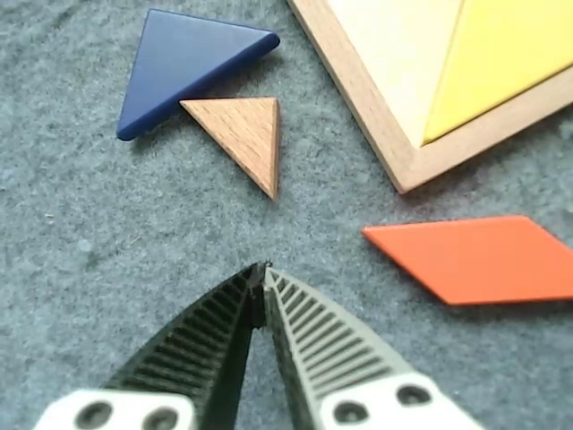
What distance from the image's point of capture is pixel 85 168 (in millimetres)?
151

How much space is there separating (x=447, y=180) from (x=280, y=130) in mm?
58

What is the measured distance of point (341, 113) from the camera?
13.9 centimetres

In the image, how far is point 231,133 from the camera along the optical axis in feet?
0.440

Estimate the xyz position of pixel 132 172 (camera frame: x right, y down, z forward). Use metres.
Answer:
(-0.056, -0.016, 0.148)

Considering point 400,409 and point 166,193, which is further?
point 166,193

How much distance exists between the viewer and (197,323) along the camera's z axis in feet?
0.331

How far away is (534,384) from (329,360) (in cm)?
7.8

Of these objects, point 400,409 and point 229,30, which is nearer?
point 400,409

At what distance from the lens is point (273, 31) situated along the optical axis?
145 millimetres

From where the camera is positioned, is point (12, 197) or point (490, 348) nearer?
point (490, 348)

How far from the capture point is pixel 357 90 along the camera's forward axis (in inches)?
5.17

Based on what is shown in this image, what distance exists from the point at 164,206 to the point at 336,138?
0.066 metres

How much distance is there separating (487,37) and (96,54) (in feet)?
0.451

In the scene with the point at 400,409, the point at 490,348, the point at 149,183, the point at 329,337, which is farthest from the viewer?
the point at 149,183

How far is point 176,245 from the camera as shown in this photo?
0.143 metres

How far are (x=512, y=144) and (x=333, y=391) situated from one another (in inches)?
3.94

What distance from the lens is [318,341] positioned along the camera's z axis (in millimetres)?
92

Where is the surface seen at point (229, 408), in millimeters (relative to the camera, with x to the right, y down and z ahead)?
(-13, 44, 94)

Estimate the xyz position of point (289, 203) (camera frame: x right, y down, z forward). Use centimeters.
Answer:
(0.1, -0.4, 13.9)

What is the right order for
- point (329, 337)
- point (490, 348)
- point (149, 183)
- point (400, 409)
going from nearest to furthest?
point (400, 409)
point (329, 337)
point (490, 348)
point (149, 183)

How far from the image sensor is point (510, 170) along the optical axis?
0.130 m

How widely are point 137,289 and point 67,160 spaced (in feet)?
0.183
